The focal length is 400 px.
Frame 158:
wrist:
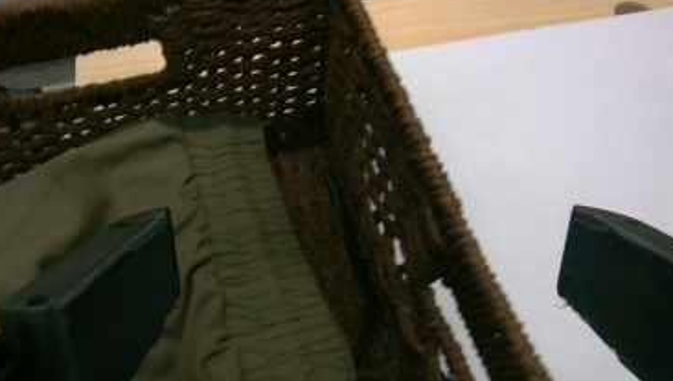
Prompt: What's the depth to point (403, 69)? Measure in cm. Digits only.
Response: 33.7

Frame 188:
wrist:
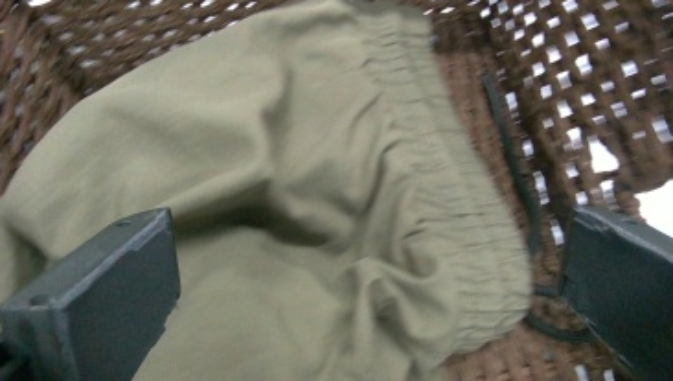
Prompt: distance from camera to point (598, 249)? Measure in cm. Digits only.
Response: 7.3

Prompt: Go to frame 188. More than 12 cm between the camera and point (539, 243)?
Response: Yes

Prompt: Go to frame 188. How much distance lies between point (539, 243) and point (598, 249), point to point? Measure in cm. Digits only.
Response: 16.9

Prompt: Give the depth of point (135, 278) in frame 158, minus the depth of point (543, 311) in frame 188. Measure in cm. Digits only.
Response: -14.4

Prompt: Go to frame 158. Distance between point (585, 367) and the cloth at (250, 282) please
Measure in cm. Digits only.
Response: 19.8

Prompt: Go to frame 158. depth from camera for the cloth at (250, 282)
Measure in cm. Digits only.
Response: 21.3

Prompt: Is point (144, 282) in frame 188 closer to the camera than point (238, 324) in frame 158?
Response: Yes

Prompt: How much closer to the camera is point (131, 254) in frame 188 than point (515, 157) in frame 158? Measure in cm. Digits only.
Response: 23.0

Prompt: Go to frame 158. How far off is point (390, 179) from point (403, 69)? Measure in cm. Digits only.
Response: 18.8

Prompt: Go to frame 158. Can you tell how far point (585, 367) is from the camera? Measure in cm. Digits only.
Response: 22.9

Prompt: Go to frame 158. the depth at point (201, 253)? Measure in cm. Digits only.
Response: 21.4

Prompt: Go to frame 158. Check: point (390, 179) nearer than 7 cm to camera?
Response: No

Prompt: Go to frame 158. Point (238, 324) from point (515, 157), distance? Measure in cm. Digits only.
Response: 22.9

